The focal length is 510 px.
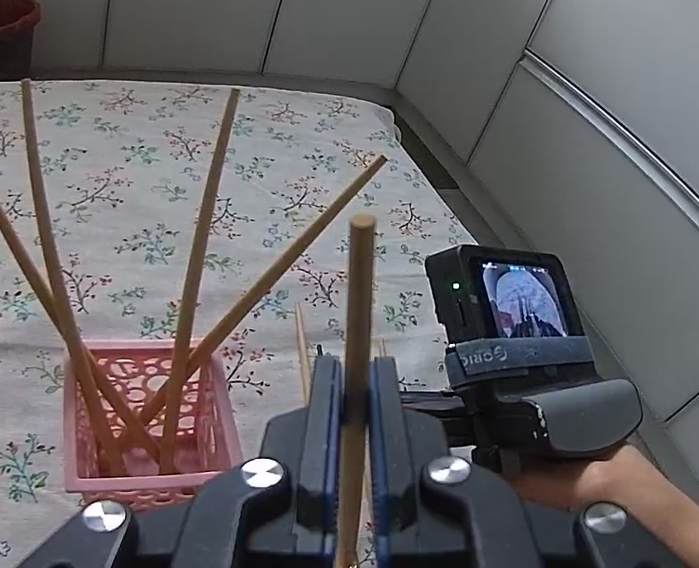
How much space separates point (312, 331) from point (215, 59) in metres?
0.946

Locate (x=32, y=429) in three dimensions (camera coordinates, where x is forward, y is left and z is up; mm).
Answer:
(264, 196, -94)

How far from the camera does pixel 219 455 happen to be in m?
0.221

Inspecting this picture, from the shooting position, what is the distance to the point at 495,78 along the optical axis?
103.2cm

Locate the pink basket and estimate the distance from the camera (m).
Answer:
(145, 428), 0.237 m

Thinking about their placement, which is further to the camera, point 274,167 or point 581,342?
point 274,167

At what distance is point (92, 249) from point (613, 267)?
0.827m

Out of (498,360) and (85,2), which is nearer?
(498,360)

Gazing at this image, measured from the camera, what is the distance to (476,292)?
23.6 cm

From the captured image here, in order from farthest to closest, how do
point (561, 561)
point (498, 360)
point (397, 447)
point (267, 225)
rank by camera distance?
point (267, 225)
point (498, 360)
point (397, 447)
point (561, 561)

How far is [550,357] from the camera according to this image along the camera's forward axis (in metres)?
0.232

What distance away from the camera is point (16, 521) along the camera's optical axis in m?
0.221

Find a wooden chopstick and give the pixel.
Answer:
(360, 288)

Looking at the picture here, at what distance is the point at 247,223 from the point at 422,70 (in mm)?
996

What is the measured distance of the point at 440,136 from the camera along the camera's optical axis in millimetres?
1238

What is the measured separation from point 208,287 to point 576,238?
29.70 inches

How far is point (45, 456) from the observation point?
25.6 cm

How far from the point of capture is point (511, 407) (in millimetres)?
201

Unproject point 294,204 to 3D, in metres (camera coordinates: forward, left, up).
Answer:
(0.493, 0.055, 0.078)
